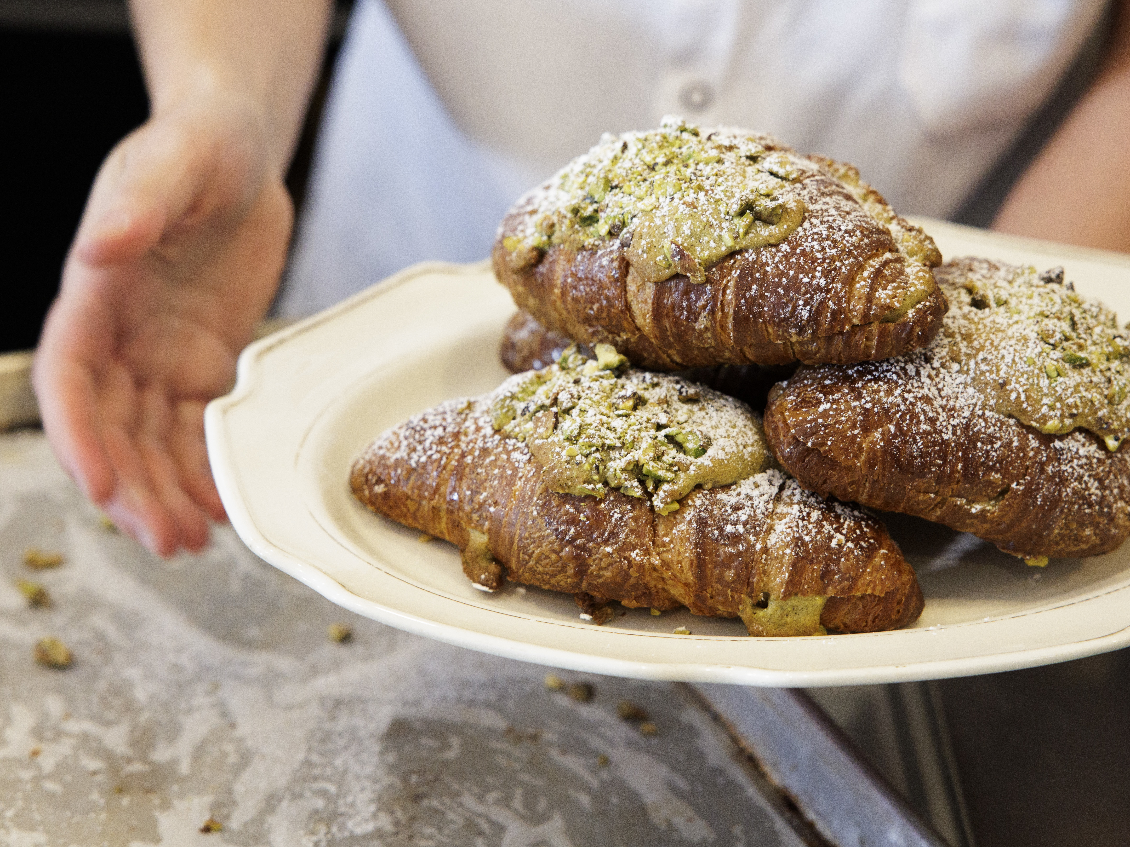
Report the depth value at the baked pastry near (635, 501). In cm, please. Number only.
41.7
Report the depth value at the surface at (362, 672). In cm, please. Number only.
50.0
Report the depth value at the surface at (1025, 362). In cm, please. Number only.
42.7
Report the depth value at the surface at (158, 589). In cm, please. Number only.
53.4
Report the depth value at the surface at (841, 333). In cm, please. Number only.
40.9
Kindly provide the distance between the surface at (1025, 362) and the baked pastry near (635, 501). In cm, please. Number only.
11.4
